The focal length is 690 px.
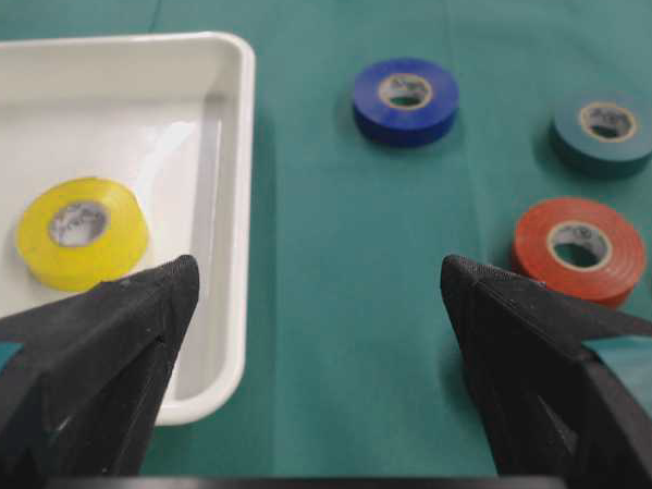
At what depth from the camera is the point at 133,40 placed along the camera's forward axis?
0.49 m

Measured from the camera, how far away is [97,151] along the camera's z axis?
480 millimetres

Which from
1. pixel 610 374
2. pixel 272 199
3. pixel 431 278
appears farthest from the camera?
pixel 272 199

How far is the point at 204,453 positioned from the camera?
354 mm

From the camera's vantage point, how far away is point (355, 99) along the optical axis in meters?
0.49

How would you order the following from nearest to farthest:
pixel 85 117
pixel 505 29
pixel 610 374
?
1. pixel 610 374
2. pixel 85 117
3. pixel 505 29

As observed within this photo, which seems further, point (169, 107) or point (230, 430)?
point (169, 107)

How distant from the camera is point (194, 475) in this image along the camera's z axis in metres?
0.35

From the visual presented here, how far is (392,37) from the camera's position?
0.55 m

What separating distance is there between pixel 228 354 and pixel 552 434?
0.23 m

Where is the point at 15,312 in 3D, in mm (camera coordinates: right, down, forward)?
(-182, 40, 402)

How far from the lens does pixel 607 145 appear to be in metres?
0.45

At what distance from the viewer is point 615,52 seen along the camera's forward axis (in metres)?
0.54

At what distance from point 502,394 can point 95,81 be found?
1.461ft

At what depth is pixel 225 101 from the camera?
505 mm

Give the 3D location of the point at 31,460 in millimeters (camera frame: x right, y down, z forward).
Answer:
(-38, 28, 88)

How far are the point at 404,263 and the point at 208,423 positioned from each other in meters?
0.15

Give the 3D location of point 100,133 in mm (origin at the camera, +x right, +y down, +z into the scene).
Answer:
(-161, -79, 490)

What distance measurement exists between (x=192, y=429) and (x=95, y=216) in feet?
0.49

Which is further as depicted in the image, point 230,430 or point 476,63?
point 476,63

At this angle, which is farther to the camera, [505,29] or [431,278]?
[505,29]

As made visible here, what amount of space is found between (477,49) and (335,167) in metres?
0.17

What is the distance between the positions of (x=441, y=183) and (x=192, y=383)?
0.680ft
